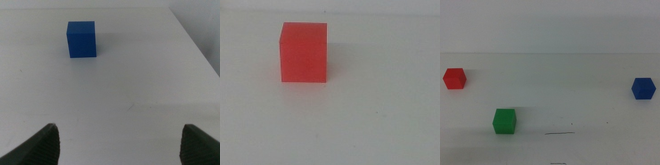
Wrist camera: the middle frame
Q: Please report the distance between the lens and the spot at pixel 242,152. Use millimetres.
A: 347mm
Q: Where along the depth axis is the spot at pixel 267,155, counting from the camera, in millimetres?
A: 342mm
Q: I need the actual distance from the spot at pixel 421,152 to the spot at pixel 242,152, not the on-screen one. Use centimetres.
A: 15.5cm
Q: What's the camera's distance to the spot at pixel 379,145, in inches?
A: 14.0in
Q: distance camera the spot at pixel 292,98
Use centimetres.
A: 42.0cm
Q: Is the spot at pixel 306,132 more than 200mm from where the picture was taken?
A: yes
